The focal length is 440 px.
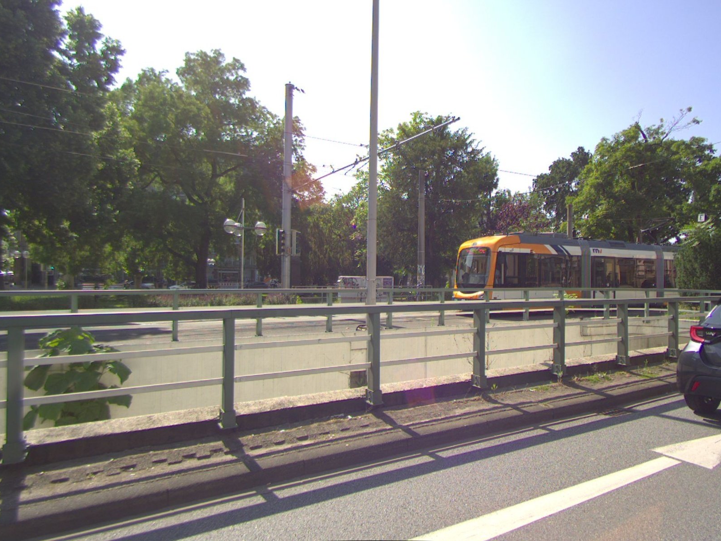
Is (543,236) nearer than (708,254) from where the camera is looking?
No

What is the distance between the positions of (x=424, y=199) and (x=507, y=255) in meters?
11.7

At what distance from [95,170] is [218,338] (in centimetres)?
1684

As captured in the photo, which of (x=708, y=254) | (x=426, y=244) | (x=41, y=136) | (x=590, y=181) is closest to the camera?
(x=708, y=254)

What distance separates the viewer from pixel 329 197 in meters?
54.6

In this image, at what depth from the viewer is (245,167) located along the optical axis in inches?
1356

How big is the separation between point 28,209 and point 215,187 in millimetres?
21185

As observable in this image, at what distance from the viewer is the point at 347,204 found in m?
52.4

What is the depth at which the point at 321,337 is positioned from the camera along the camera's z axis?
912 cm

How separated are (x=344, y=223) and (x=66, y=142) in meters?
36.5

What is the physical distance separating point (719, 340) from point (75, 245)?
44.2 metres

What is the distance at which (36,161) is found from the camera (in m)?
17.2

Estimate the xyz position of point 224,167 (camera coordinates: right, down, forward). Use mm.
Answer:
(-12688, -9297, 42330)

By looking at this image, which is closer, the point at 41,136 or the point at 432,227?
the point at 41,136

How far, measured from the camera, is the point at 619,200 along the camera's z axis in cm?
3740

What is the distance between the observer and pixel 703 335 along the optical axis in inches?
172

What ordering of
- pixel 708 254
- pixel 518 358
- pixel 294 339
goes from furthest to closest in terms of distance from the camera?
pixel 708 254, pixel 518 358, pixel 294 339

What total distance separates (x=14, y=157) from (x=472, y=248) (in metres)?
17.5

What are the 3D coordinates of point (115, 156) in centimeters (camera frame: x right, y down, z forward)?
(-1166, -522, 2170)

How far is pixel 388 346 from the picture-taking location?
9.88 metres

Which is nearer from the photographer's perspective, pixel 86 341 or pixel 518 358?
pixel 86 341

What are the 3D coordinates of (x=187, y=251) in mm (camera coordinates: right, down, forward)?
(-15989, -1709, 41916)

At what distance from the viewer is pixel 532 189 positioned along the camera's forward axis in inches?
2409
